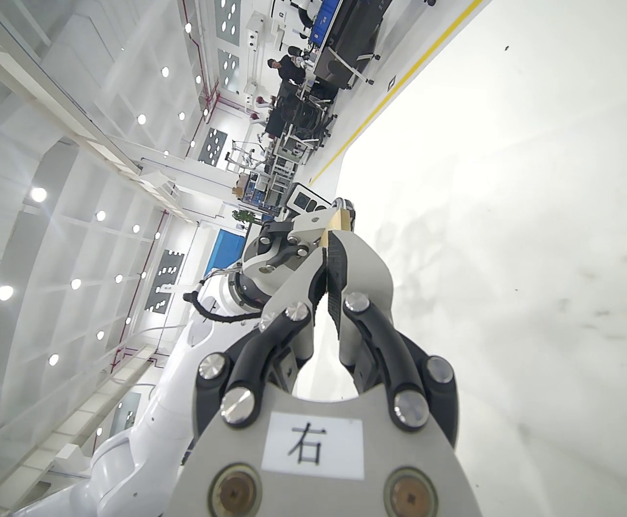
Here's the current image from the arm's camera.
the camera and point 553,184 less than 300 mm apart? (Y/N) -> Y
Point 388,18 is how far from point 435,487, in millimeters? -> 3977 mm
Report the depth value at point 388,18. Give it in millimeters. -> 2681 mm
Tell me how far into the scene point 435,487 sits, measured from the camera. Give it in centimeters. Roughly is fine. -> 4 cm
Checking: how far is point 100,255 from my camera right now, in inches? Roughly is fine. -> 154 in
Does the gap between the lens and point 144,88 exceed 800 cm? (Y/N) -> N
